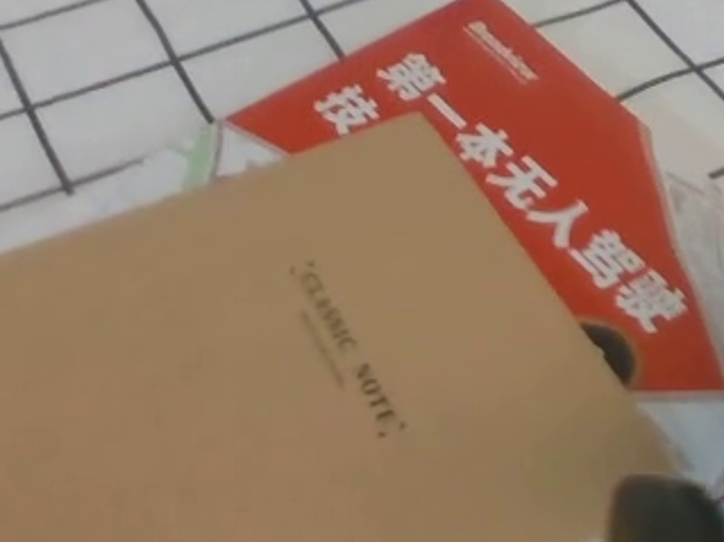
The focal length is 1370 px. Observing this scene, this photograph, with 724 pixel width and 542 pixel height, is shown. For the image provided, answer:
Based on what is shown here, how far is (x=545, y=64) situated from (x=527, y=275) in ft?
0.300

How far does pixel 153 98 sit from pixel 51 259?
0.099m

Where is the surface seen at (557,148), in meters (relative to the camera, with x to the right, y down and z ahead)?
(0.053, -0.034, 0.376)

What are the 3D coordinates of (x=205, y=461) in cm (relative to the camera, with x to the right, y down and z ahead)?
(-3.4, 4.1, 29.6)

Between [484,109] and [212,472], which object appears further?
[484,109]

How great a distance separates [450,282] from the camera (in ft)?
1.075

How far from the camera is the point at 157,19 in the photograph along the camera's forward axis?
436mm

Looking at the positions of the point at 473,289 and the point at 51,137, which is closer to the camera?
the point at 473,289

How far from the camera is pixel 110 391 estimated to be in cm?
30.8

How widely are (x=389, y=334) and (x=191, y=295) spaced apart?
0.048 metres

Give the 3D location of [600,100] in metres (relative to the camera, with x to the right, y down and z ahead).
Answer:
(0.067, -0.048, 0.389)

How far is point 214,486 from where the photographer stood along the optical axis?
29.2 cm

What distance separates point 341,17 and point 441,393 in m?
0.176

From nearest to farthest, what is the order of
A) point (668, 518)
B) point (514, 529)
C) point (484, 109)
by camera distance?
point (668, 518) → point (514, 529) → point (484, 109)

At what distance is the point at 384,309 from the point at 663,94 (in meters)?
0.144

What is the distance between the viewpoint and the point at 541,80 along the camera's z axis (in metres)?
0.394

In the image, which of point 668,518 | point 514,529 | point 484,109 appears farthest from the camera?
point 484,109

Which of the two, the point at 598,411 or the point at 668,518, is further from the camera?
the point at 598,411

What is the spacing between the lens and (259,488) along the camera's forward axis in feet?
0.955

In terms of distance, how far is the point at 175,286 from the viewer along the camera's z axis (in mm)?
326

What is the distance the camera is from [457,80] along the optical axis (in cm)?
39.4

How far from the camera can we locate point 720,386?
1.071ft

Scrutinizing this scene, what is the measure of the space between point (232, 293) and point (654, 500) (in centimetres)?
22.6
